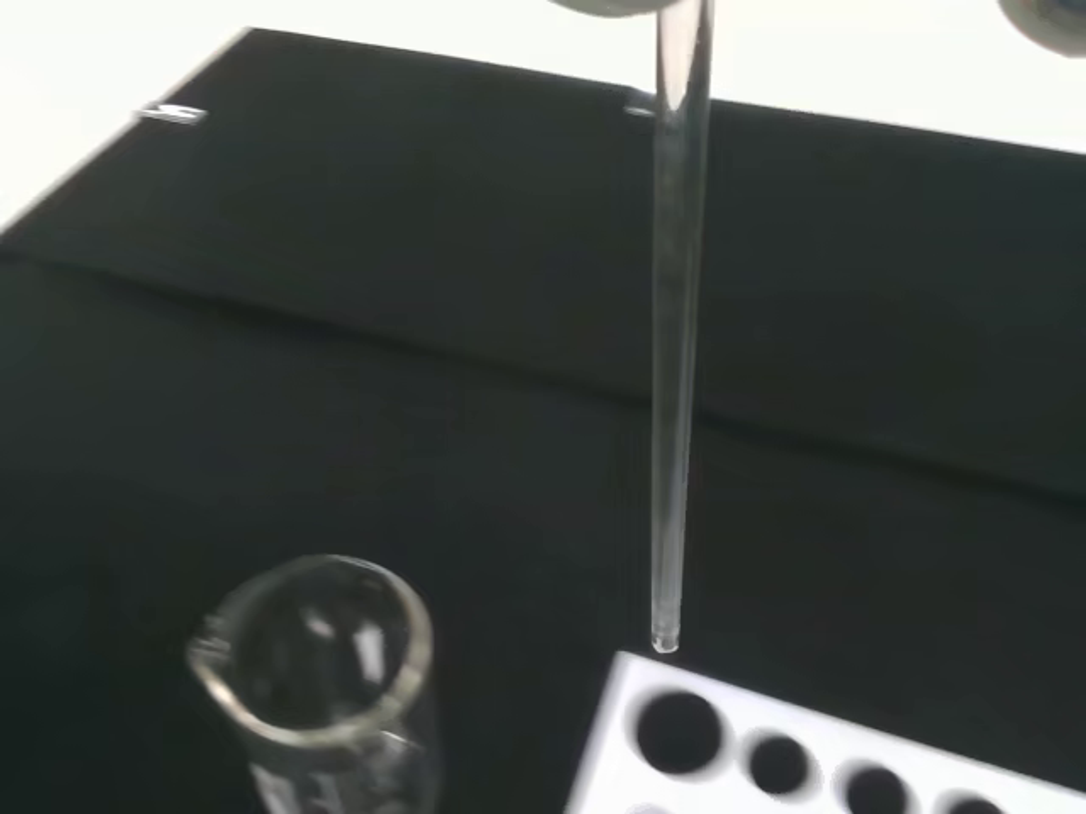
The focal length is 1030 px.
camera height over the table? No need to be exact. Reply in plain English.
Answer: The camera is at 381 mm.
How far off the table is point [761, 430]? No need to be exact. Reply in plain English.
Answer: It's 0 mm up.
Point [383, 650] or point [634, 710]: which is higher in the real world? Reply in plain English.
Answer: It's point [634, 710].
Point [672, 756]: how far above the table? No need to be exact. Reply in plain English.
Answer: It's 84 mm up.
